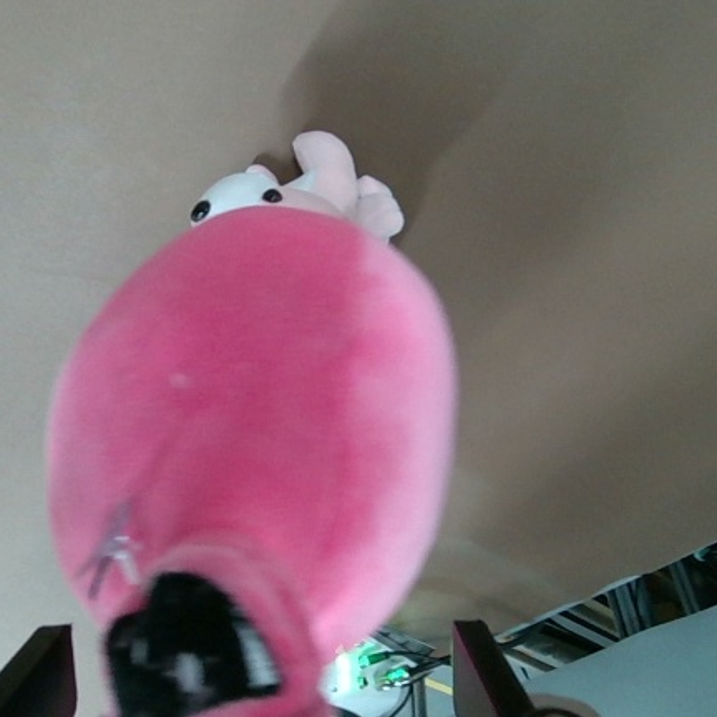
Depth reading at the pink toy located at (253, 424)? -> ~18 centimetres.
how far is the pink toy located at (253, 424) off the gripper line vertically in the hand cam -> Up 5 centimetres.
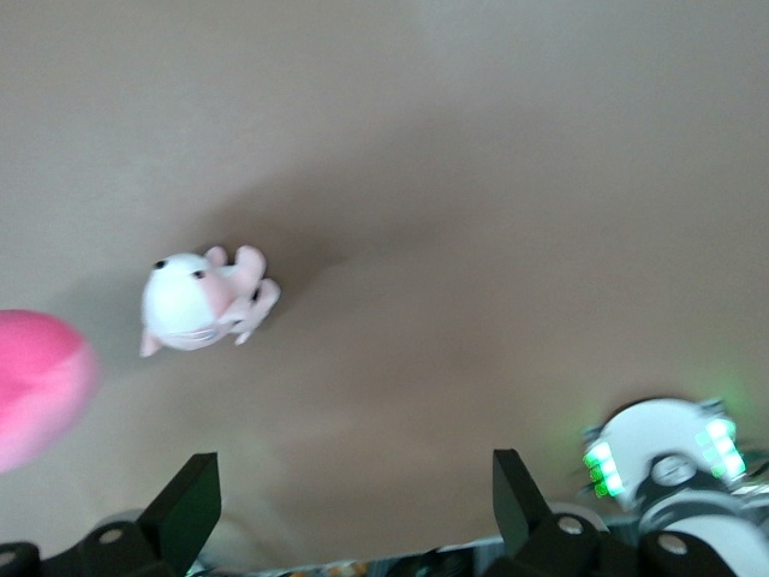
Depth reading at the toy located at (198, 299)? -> ~52 centimetres.
